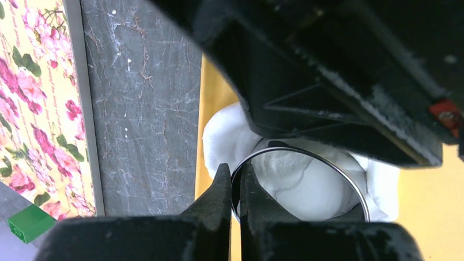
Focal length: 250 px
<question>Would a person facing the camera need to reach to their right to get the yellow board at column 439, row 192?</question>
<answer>no</answer>
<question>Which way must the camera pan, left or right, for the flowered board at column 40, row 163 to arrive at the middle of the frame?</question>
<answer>left</answer>
